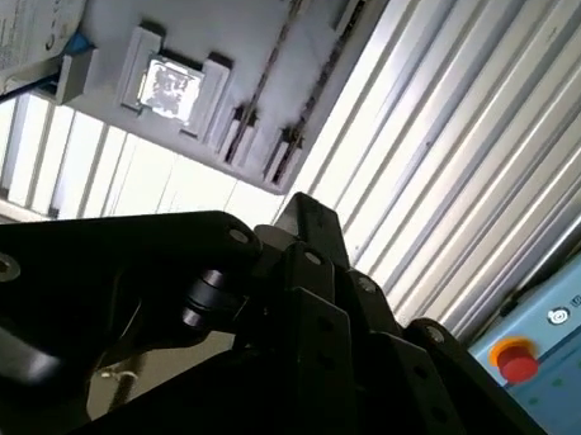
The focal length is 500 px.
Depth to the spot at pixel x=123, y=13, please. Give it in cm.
Its depth is about 32.2 cm.
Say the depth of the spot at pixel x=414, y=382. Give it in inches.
Depth: 3.4 in.
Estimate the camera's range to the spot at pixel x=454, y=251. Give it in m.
The depth is 0.408 m.
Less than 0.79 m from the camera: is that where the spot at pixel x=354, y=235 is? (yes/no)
Yes.
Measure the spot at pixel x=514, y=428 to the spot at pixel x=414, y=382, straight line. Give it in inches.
0.9 in
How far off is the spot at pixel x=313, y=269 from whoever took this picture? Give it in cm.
Somewhere near 11.4 cm.
